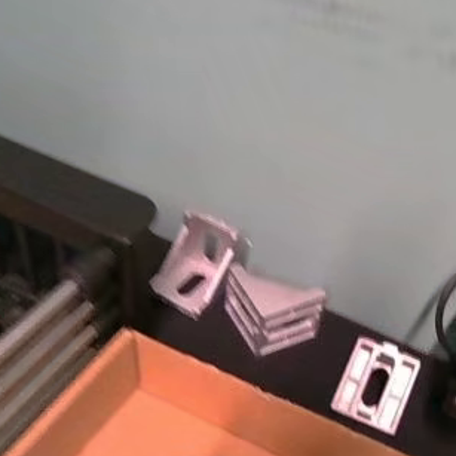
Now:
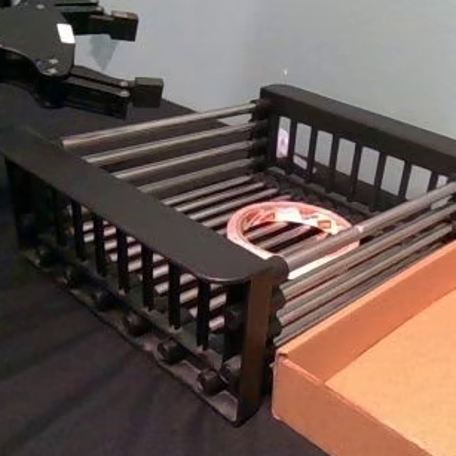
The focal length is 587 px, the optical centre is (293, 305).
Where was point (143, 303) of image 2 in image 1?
out of view
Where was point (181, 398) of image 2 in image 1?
out of view
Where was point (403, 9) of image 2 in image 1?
out of view
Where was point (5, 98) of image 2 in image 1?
out of view
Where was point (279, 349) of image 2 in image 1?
out of view
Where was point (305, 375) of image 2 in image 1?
out of view
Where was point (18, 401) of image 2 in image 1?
out of view
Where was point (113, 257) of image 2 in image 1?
out of view
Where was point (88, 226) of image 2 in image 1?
out of view
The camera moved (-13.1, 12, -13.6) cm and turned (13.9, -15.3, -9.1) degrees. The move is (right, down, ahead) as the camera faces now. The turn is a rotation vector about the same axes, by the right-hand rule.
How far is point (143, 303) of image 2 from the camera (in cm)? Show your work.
In image 1: out of view, so can't triangulate
Estimated depth ≈ 32.3 cm
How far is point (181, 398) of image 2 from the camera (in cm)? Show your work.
In image 1: out of view, so can't triangulate
Estimated depth ≈ 29.9 cm
